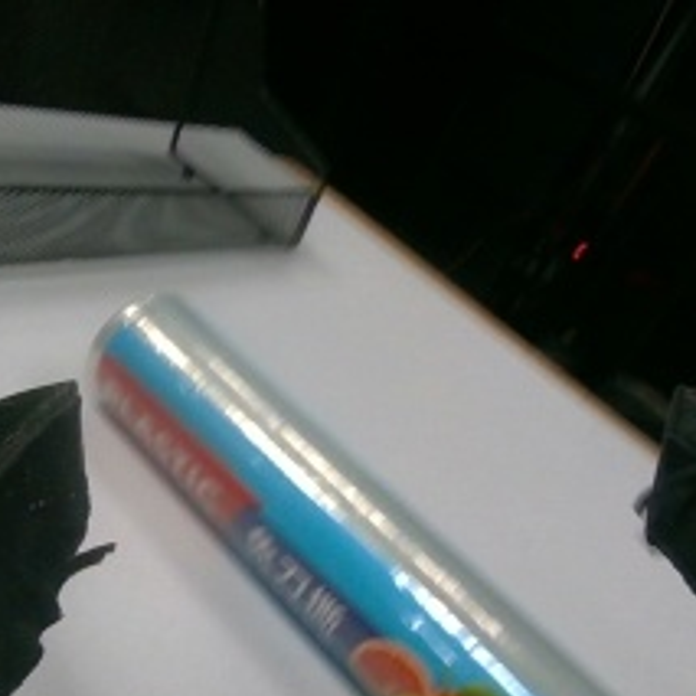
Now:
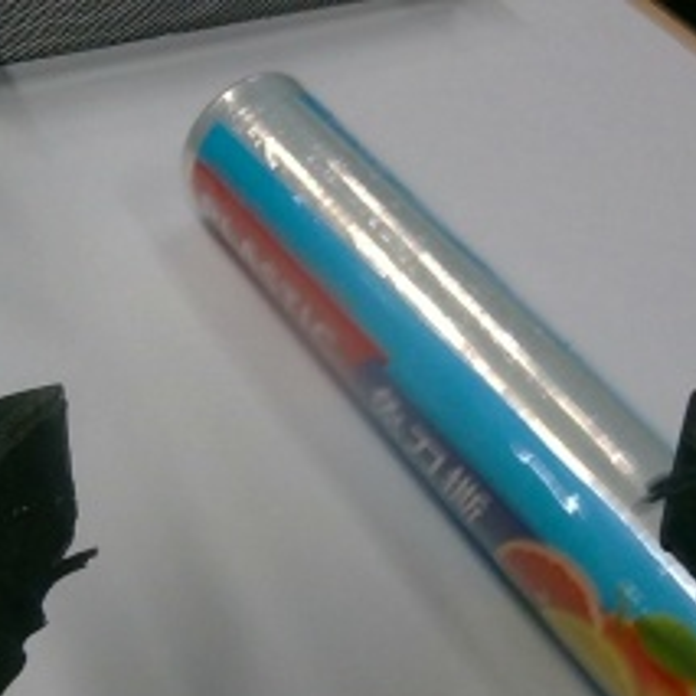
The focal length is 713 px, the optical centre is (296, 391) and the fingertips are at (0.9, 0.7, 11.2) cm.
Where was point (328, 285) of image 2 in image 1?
[212, 450]
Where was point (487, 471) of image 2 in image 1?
[343, 588]
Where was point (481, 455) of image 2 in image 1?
[339, 576]
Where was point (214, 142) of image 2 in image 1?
[120, 341]
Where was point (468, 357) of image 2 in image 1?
[324, 501]
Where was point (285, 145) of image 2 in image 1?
[177, 346]
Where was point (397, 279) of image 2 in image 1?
[267, 444]
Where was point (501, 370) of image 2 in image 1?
[351, 511]
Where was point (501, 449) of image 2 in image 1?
[354, 569]
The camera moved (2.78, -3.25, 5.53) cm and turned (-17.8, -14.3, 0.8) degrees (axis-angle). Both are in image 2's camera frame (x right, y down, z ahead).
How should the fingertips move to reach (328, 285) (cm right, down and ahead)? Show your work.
Same point in image 1: (212, 450)
Lens distortion: small
With the camera's turn undone = (212, 450) rotated by (17.8, 14.3, -0.8) degrees = (392, 224)
Parallax in x = 392 - 328 = 64 px
Pixels from centre = 392 - 296 = 96 px
Depth = (focal length * move right - pixels from centre * move ahead) / parallax = (713 * 2.78 - 96 * 5.53) / 64 = (1982.14 - 530.88) / 64 = 1451.26 / 64 = 22.7 cm
Right of the camera = (x - centre x) * depth / focal length = (328 - 296) * 22.7 / 713 = 1.0 cm
Down from the camera = (y - centre y) * depth / focal length = (285 - 391) * 22.7 / 713 = -3.4 cm
Offset = (right, down, depth) - fingertips = (1.0, -3.4, 22.7) - (0.9, 0.7, 11.2) = (0.1, -4.1, 11.5) cm
Between the fingers? no
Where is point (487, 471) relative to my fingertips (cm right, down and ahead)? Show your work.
Same point in image 1: (343, 588)
Lens distortion: small
With the camera's turn undone = (343, 588) rotated by (17.8, 14.3, -0.8) degrees = (526, 363)
Parallax in y = 363 - 471 = -108 px
Pixels from centre = 363 - 391 = -28 px
Depth = (focal length * move down - pixels from centre * move ahead) / parallax = (713 * (-3.25) - (-28) * 5.53) / (-108) = (-2317.25 - (-154.84)) / (-108) = -2162.41 / (-108) = 20.0 cm
Right of the camera = (x - centre x) * depth / focal length = (487 - 296) * 20.0 / 713 = 5.4 cm
Down from the camera = (y - centre y) * depth / focal length = (471 - 391) * 20.0 / 713 = 2.2 cm
Offset = (right, down, depth) - fingertips = (5.4, 2.2, 20.0) - (0.9, 0.7, 11.2) = (4.5, 1.5, 8.8) cm
Between the fingers? no
